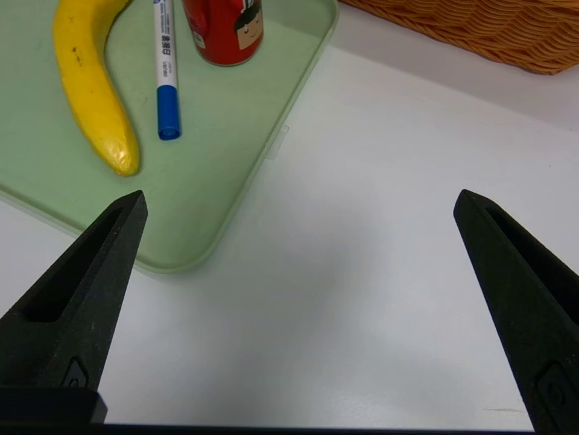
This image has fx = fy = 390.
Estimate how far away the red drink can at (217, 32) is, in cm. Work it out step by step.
Actual span ~ 5.2 cm
Edge pixels: (192, 32), (262, 32)
Apparent span = 262 - 192 = 70 px
Distance = focal length * actual span / apparent span = 390 * 5.2 / 70 = 29.0 cm
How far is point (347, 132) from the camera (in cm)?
29.2
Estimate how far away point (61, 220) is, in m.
0.27
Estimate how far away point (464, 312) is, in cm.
24.6
